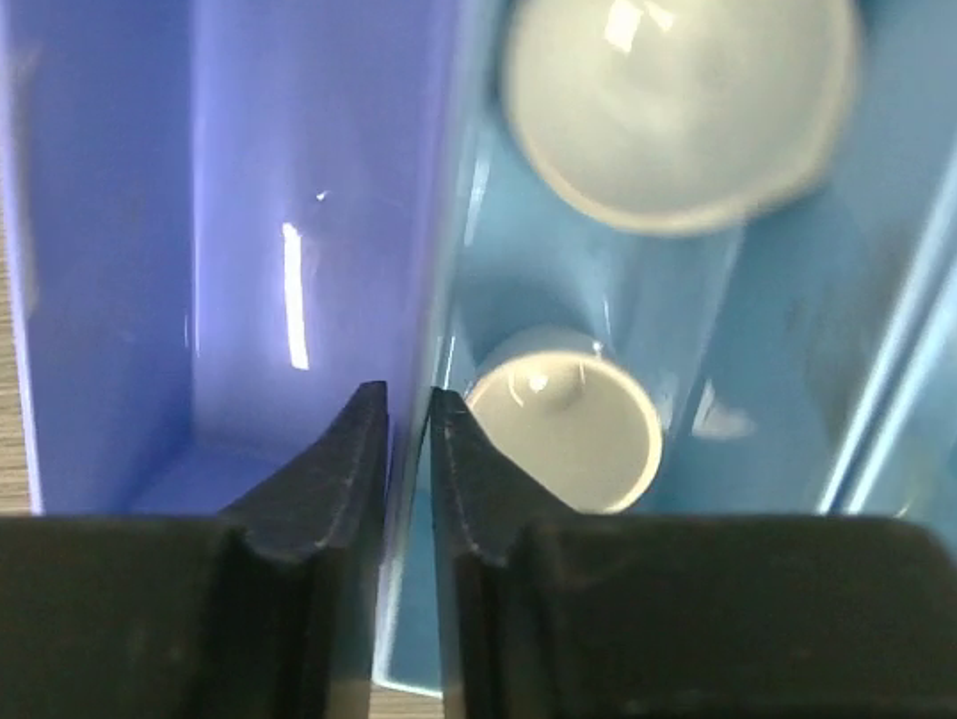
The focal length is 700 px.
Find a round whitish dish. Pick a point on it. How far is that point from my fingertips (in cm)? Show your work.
Where the fingertips would meet: pixel (405, 405), depth ≈ 14.9 cm
Round whitish dish: pixel (683, 54), depth ≈ 15.2 cm
Ahead = object depth − fingertip depth = 15.2 − 14.9 = 0.3 cm
Right of the fingertips ≈ 6.1 cm
Down from the fingertips ≈ -7.7 cm
Distance = √(ahead² + right² + down²) = √(0.3² + 6.1² + (-7.7)²) = 9.8 cm
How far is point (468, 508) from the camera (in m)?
0.082
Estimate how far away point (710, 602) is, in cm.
3.2
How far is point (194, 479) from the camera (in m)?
0.199
